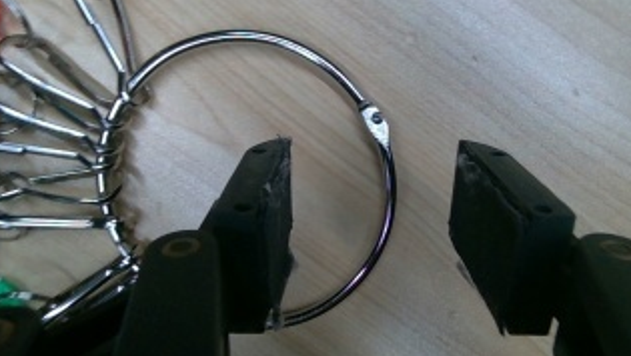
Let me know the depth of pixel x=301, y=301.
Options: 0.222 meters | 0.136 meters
0.136 meters

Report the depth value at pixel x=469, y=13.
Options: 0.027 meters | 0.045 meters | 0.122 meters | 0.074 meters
0.122 meters

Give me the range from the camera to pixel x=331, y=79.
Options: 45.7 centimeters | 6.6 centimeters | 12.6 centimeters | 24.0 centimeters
12.6 centimeters

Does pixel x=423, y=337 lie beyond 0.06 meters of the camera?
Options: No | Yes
Yes

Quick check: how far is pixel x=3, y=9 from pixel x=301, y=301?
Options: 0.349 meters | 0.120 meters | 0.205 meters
0.120 meters

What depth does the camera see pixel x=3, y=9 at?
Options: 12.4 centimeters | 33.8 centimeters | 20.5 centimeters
12.4 centimeters

